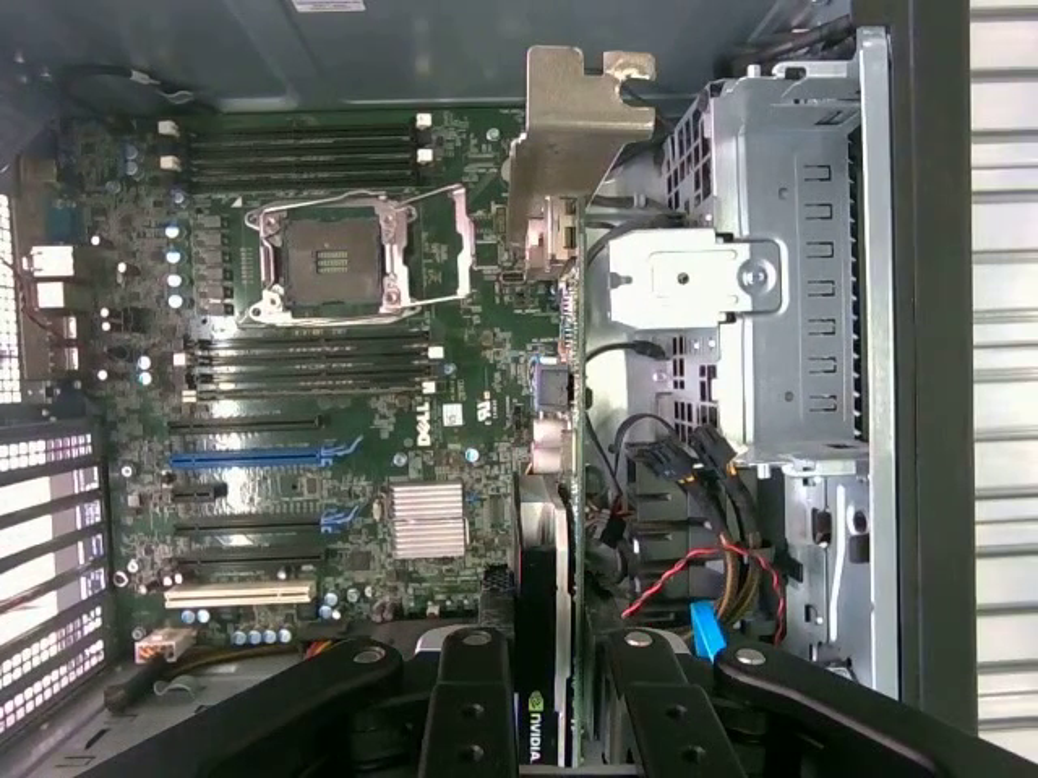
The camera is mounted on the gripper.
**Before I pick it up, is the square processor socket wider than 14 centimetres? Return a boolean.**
false

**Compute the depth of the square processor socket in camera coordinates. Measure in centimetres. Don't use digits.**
thirty-eight centimetres

